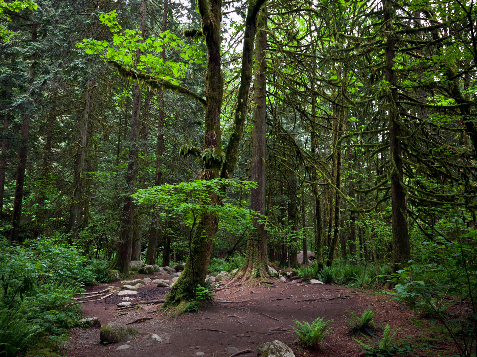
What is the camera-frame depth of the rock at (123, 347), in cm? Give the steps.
Edge pixels: (116, 349), (131, 346)
Real span across the line of sight ≈ 26.1 cm
Span in pixels = √((131 - 116)² + (349 - 346)²) = 15 px
Focal length ≈ 250 px
Depth = focal length · real span / span in pixels = 250 · 26.1 / 15 = 435.0 cm
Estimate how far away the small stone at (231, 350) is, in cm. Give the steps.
Edge pixels: (224, 352), (237, 348)
Real span across the line of sight ≈ 21.7 cm
Span in pixels = √((237 - 224)² + (352 - 348)²) = 14 px
Depth = focal length · real span / span in pixels = 250 · 21.7 / 14 = 387.5 cm
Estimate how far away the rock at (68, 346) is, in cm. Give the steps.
Edge pixels: (60, 342), (75, 348)
Real span across the line of sight ≈ 25.2 cm
Span in pixels = √((75 - 60)² + (348 - 342)²) = 16 px
Depth = focal length · real span / span in pixels = 250 · 25.2 / 16 = 393.8 cm
